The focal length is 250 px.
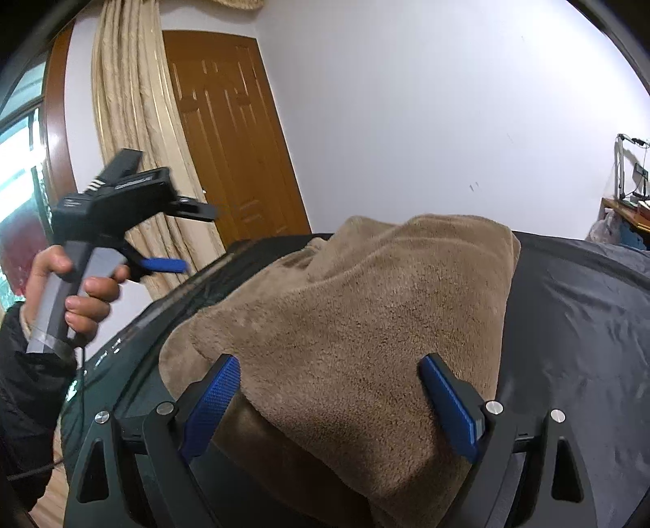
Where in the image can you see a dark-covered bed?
(576, 325)

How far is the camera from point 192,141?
92.7 centimetres

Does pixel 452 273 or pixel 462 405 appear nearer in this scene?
pixel 462 405

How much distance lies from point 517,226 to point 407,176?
2.540 feet

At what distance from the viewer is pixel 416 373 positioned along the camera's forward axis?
10.1 centimetres

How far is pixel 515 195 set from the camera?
113.2cm

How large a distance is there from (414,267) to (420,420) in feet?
0.29

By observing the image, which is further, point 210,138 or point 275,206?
point 275,206

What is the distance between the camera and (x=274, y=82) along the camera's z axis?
3.968 ft

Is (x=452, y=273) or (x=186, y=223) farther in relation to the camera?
(x=186, y=223)

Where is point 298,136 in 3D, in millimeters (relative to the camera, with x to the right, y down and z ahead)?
(-202, -977, 1424)

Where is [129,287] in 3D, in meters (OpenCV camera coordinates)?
(-0.804, 0.002, 0.782)

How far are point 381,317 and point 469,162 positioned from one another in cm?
150.9

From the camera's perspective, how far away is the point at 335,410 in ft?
0.31

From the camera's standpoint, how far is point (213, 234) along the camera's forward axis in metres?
0.98

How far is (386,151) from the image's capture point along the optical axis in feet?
4.38

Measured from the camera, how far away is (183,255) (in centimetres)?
88.4

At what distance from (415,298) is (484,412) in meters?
0.07
